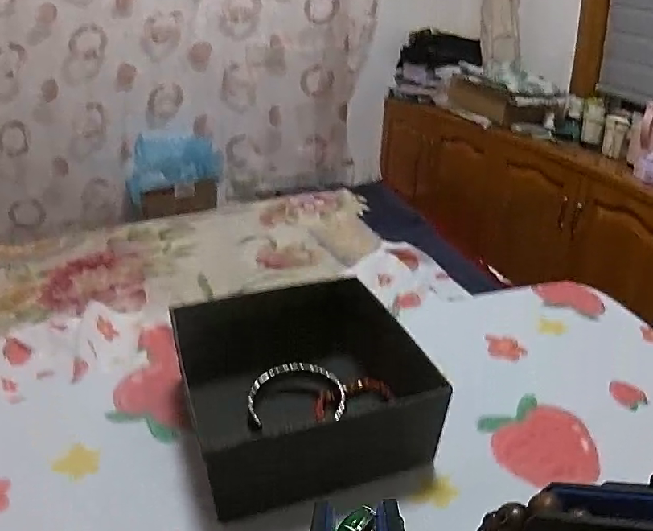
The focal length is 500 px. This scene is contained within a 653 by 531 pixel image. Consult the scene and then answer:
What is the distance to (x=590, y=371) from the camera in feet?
1.14

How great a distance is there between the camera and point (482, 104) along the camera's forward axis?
1.75 m

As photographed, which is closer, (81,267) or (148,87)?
(81,267)

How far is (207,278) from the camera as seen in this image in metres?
1.08

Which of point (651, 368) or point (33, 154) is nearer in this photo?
point (651, 368)

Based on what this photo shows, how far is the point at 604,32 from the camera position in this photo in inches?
64.88

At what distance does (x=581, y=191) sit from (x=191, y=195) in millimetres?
1368

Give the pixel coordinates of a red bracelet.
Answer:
(357, 395)

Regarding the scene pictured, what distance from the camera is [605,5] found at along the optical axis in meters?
1.60

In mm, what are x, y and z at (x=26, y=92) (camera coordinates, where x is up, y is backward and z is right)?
(755, -1604, -1153)

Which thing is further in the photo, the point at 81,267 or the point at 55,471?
the point at 81,267

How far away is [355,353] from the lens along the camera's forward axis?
0.35 m

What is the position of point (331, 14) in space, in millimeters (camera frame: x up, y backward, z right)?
(1122, -1981, 6)

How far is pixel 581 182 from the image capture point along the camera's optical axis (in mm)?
1391

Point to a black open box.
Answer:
[313,393]

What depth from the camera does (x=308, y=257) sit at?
116.7cm

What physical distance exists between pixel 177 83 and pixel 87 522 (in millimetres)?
1970

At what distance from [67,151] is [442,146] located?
1513 mm

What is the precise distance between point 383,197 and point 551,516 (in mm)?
1407
